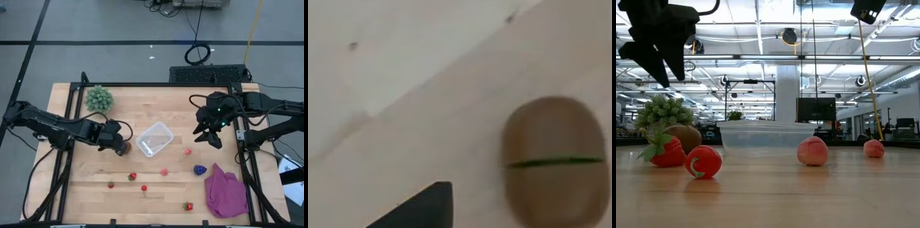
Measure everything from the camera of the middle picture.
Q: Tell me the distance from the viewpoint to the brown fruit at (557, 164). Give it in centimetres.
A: 18.4
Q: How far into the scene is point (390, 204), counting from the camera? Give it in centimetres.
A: 22.7
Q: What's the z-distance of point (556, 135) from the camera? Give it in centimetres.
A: 18.9
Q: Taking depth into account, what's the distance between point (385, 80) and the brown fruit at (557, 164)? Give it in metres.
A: 0.103
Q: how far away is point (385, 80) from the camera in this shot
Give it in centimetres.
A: 23.4
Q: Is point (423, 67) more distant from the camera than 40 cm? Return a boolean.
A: False
